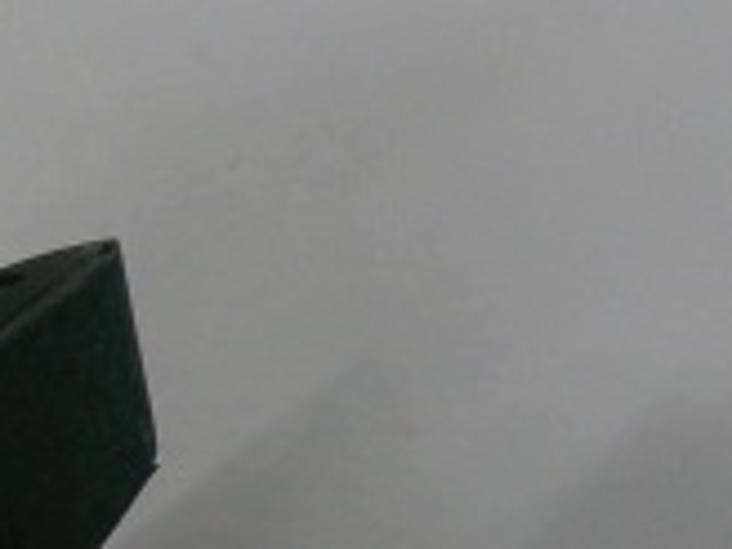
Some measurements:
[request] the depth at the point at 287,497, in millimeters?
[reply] ~120 mm.
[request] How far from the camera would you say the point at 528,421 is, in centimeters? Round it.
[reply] ~12 cm.
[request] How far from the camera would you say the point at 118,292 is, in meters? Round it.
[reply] ~0.09 m.
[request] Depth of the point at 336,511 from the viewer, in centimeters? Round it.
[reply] ~12 cm.
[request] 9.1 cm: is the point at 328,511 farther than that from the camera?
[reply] Yes.
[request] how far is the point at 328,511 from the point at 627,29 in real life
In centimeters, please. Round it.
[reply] ~9 cm.
